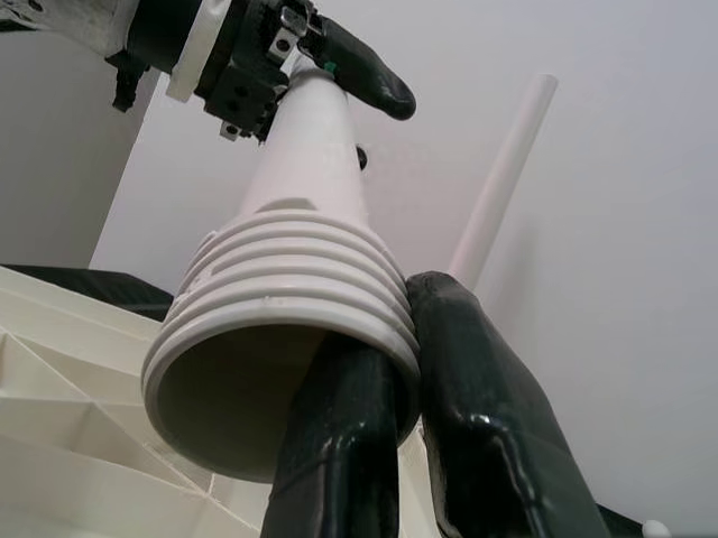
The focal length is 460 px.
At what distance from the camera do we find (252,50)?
20.0cm

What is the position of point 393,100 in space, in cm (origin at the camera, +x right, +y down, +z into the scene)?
(1.6, -7.9, 21.9)

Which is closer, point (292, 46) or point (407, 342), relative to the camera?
point (407, 342)

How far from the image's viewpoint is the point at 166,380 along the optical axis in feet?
0.252

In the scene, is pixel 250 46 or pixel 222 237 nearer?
pixel 222 237

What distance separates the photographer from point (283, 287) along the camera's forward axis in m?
0.064

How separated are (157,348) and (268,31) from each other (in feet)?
0.573

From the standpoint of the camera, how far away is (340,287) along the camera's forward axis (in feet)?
0.215

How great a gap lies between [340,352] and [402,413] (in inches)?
0.63

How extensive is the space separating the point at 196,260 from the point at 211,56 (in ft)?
0.497

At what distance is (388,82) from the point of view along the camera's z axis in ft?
0.717

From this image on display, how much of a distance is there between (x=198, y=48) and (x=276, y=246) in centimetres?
15.8

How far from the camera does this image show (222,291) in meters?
0.066

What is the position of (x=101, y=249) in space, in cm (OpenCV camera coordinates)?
(-45.3, -2.6, 79.5)

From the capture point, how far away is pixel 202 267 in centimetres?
7.5

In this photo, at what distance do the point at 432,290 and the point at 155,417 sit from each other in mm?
50

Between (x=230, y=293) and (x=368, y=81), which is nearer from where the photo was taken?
(x=230, y=293)

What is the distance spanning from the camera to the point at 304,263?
0.067 meters

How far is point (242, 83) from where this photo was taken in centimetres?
20.3

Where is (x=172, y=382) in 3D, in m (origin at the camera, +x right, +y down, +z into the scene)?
(-0.032, 0.020, 0.078)

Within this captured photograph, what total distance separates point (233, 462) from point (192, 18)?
0.579ft
